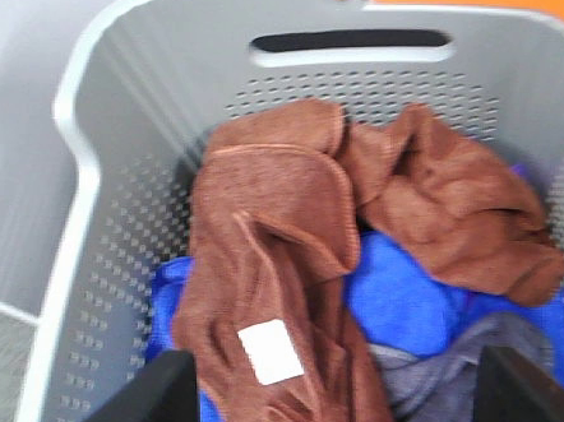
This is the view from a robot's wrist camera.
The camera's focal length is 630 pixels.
Q: For the grey basket at x=81, y=154 to come late in a sideways sweep across the picture, which side should the sweep start on, left or right?
A: right
Q: In photo terms, if a rope tied to the blue cloth at x=405, y=296 is pulled leftwards, does the blue cloth at x=405, y=296 move toward the centre or away from the centre?
A: toward the centre
Q: Someone facing the camera is told to glance toward the grey basket at x=81, y=154. With 12 o'clock straight ahead, should they glance nearer 3 o'clock or 9 o'clock?
A: 3 o'clock
